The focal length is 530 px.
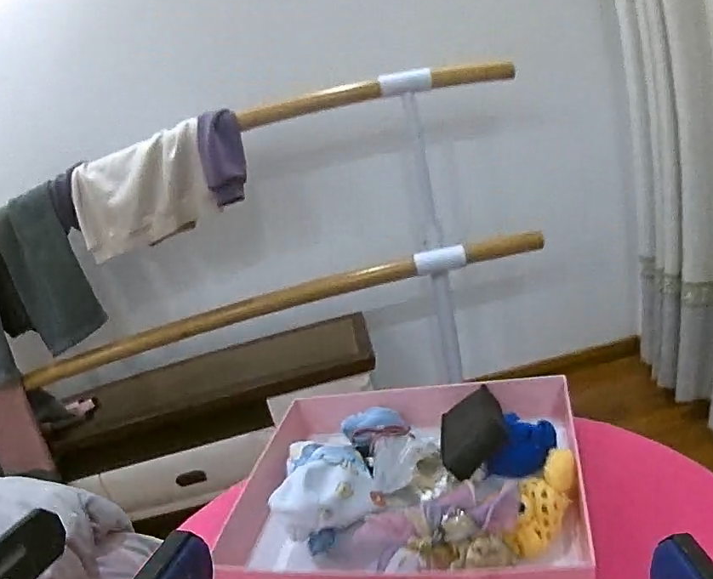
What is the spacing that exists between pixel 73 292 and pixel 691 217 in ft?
5.48

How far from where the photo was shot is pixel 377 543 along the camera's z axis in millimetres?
338

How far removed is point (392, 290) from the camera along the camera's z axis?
168.3cm

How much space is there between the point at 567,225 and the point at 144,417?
1.47m

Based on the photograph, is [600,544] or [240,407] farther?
[240,407]

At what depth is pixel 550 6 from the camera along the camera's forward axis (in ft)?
4.63

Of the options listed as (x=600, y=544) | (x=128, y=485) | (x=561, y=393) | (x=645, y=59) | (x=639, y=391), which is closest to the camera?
(x=600, y=544)

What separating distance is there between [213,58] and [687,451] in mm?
1813

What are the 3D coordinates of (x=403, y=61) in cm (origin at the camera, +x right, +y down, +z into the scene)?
(11.8, -68.1, 145.5)

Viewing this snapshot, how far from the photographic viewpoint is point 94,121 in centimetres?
139.4

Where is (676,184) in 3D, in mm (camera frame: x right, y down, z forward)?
(877, -334, 1268)

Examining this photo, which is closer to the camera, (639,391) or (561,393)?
(561,393)

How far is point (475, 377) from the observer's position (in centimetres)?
186.0

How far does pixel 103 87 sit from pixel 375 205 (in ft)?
3.04

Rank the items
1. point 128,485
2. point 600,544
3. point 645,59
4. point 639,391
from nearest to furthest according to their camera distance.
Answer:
point 600,544 → point 645,59 → point 128,485 → point 639,391

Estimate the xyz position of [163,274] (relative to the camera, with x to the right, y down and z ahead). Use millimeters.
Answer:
(-612, -66, 1600)

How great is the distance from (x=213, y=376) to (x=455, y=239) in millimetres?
862

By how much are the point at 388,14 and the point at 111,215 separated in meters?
0.93

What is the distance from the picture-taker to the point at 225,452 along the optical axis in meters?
1.40

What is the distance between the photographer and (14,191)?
1.42 m

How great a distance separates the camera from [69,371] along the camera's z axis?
1317 mm

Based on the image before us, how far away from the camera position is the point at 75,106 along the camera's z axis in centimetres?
137.0

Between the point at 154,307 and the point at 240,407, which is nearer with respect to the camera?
the point at 240,407
